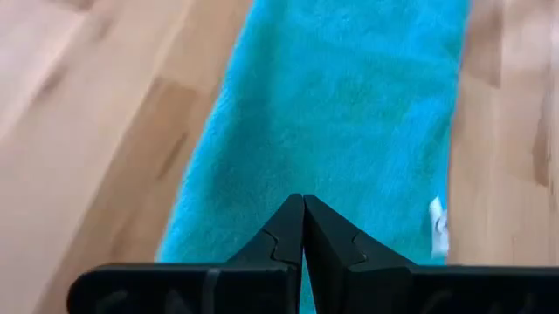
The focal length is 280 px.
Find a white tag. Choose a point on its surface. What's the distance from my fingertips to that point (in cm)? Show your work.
Where the fingertips would meet: pixel (307, 208), depth ≈ 11.0 cm
White tag: pixel (438, 226), depth ≈ 16.1 cm
Forward = object depth − fingertip depth = 16.1 − 11.0 = 5.1 cm
Right of the fingertips ≈ 8.0 cm
Down from the fingertips ≈ 1.9 cm
Distance = √(forward² + right² + down²) = √(5.1² + 8.0² + 1.9²) = 9.7 cm
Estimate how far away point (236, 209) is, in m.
0.136
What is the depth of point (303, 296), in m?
0.132
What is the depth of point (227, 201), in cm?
13.6
